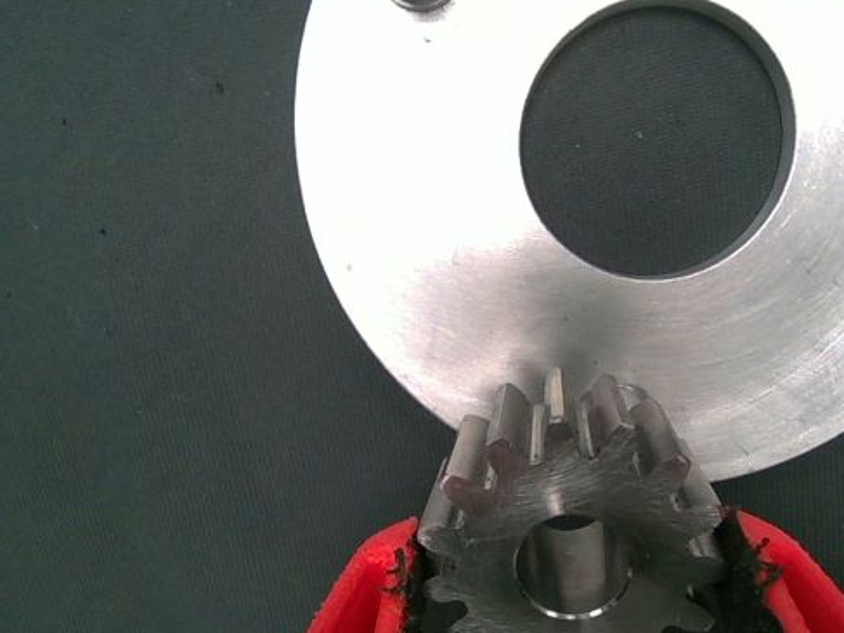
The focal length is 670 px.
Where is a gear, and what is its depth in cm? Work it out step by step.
Location: (597, 581)
Edge pixels: (420, 541), (717, 522)
Apparent size = √((717 - 420)² + (541 - 522)²) = 298 px
Real size ≈ 3.8 cm
Depth = focal length · real size / apparent size = 670 · 3.8 / 298 = 8.5 cm
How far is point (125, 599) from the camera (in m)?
0.156
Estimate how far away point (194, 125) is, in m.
0.130
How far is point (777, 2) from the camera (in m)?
0.114
